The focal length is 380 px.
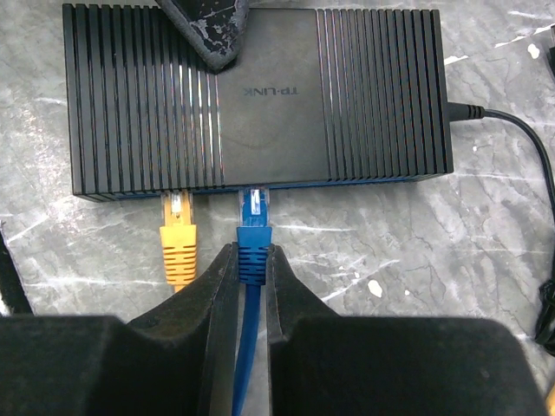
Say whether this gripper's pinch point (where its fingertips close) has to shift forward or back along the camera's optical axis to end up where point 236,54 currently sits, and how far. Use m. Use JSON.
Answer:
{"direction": "back", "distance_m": 0.019}

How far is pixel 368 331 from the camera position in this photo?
33mm

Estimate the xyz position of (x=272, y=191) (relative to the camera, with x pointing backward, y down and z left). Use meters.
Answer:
(-0.162, -0.007, 0.002)

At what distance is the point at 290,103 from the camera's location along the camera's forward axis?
13.8 centimetres

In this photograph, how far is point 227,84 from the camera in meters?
0.134

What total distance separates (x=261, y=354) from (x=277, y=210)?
0.061 meters

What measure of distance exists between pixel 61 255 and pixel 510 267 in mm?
200

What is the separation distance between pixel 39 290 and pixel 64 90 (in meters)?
0.080

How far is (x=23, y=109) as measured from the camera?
0.475ft

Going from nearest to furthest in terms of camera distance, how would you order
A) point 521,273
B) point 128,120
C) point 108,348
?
point 108,348
point 128,120
point 521,273

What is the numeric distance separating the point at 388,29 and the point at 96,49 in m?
0.108

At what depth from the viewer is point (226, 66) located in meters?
0.133

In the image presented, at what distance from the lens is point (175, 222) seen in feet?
0.453

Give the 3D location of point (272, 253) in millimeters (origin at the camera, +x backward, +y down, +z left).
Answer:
(-132, 16, 2)

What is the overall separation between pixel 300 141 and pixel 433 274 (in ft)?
0.299

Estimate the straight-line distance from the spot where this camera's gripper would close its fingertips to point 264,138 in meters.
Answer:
0.045

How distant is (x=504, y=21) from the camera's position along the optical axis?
18.6cm

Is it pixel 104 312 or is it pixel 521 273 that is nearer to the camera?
pixel 104 312

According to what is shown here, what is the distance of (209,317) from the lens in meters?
0.078

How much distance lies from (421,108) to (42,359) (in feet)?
0.486

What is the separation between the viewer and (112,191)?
0.130 metres

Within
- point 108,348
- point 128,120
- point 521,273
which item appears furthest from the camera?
point 521,273

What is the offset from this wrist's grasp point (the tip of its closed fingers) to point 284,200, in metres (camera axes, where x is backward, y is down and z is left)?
(-0.013, -0.021, -0.012)

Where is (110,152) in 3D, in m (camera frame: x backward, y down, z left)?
(-0.129, -0.019, 0.058)

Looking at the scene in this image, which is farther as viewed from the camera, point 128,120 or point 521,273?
point 521,273

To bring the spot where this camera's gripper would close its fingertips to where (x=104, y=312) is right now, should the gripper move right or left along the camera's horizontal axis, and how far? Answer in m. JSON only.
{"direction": "left", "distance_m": 0.059}

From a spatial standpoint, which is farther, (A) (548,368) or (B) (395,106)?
(A) (548,368)
